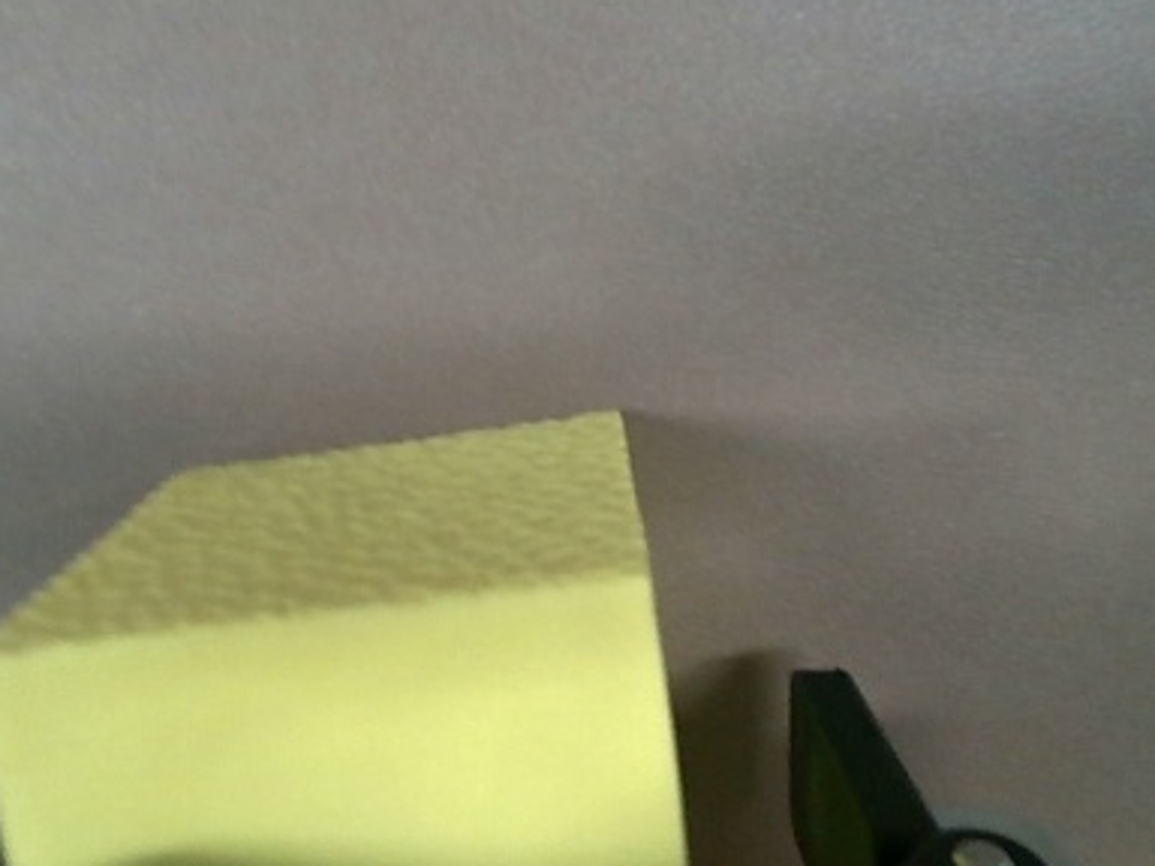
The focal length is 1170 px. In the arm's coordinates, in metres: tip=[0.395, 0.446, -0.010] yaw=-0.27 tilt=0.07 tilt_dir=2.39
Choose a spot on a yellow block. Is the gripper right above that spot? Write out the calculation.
Yellow block: pixel (344, 747)
Spot straight below the gripper: (453, 690)
Offset right in the image ≈ -0.001 m
Offset up in the image ≈ 0.026 m (measured in the arm's xy plane; from this camera angle, the point appears below the landing spot)
Image right, in the arm's axes = (cos(yaw), sin(yaw)) = (cos(-0.27), sin(-0.27)) = (0.964, -0.267)
Image up, in the arm's axes = (-sin(yaw), cos(yaw)) = (0.267, 0.964)
Move = offset right × image right + offset up × image up = -0.001 × (0.964, -0.267) + 0.026 × (0.267, 0.964) = (0.006, 0.025) m
Goal = tip + move = (0.395, 0.446) + (0.006, 0.025) = (0.401, 0.471) m
Distance to move = √(0.006² + 0.025²) = 0.026 m
Lined up (within 0.02 m)? 0.026 ≥ 0.02, so no
